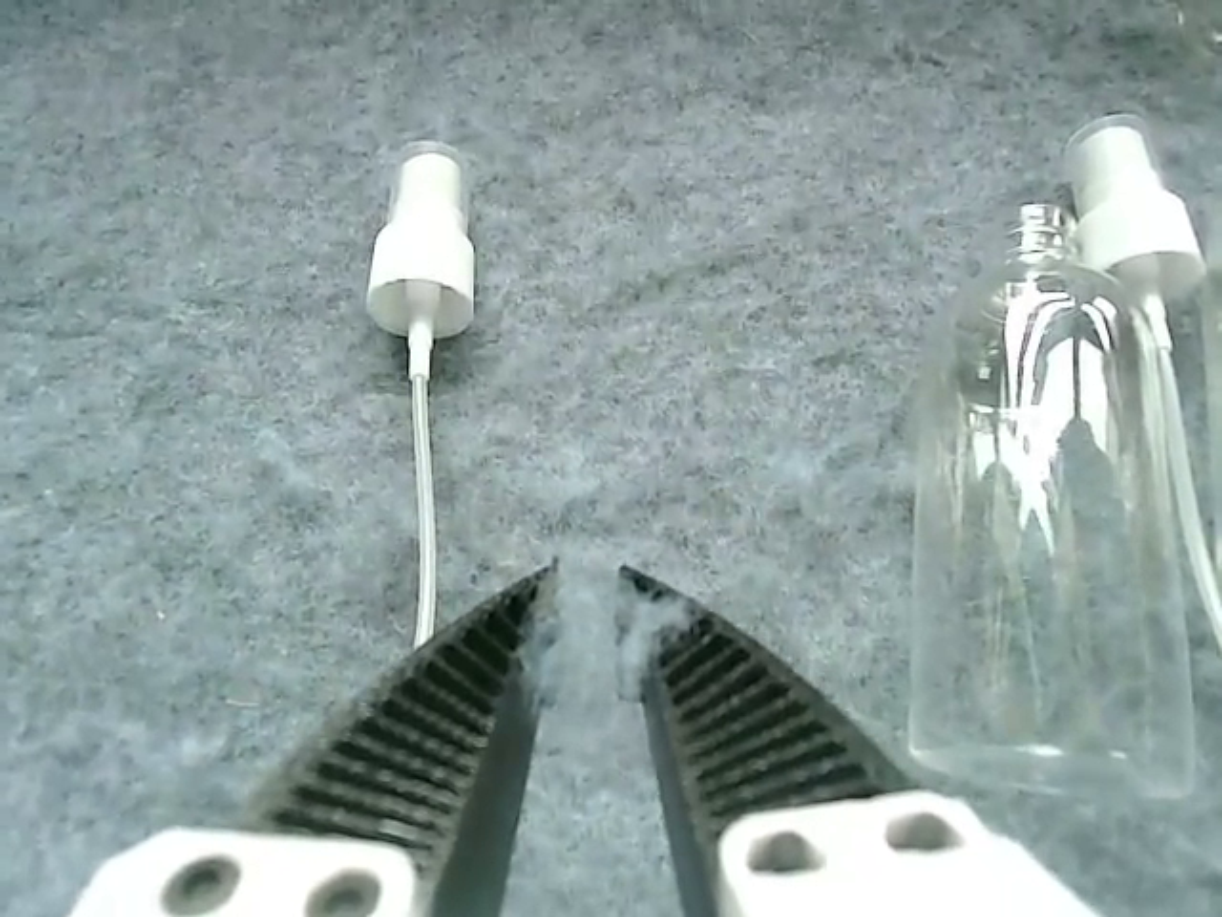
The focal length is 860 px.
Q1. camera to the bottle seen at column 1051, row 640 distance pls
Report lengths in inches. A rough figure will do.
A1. Roughly 7 inches.

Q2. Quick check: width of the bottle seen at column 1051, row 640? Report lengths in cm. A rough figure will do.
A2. Around 5 centimeters across.

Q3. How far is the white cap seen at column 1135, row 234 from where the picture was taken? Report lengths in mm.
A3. That's 185 millimeters.

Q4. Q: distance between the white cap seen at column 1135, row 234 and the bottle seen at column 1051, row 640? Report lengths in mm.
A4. About 90 millimeters.

